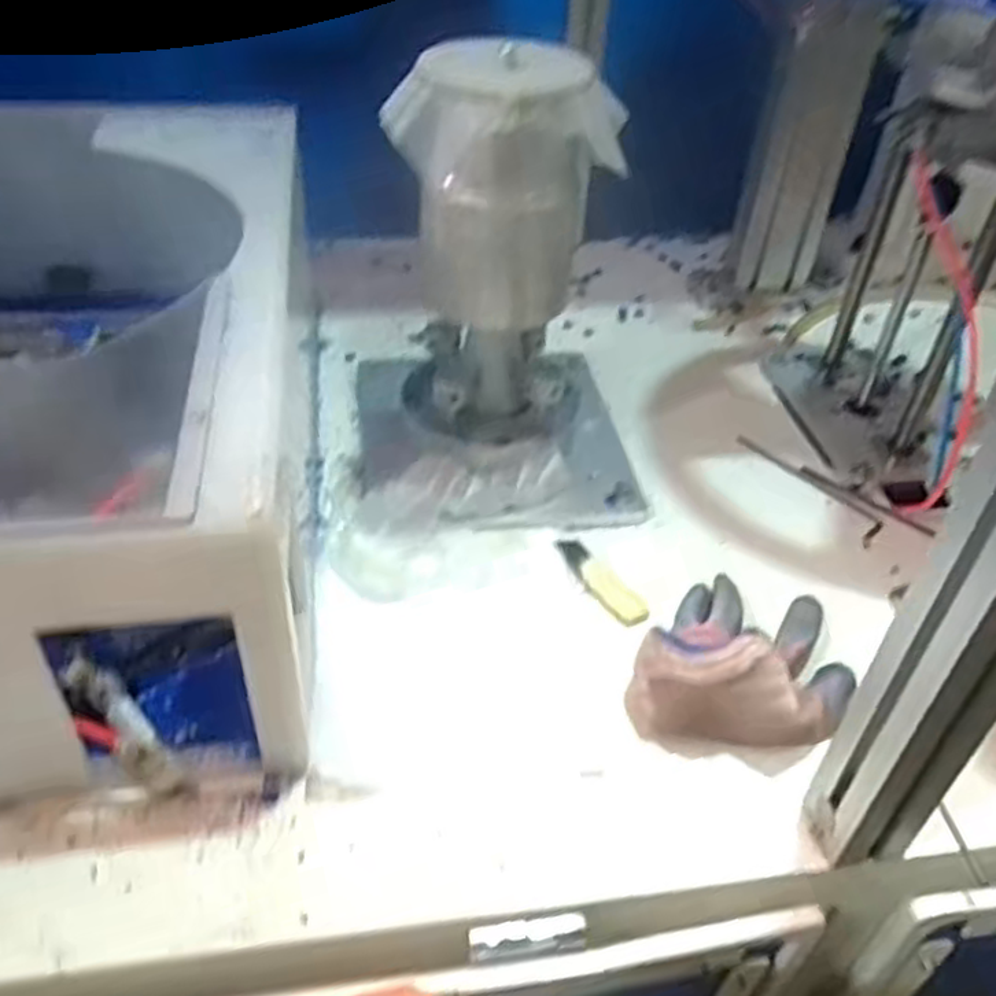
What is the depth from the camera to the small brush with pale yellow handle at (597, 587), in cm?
61.3
